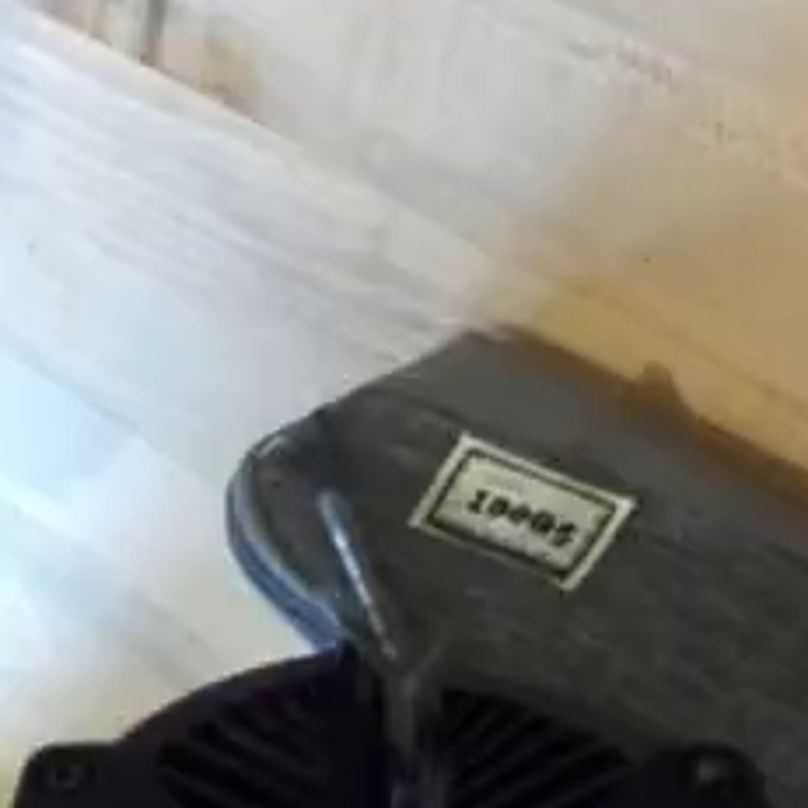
[INFO] longest side of the small white label at [522, 519]: 1.3 in.
[INFO] the small white label at [522, 519] depth value: 9.0 in.
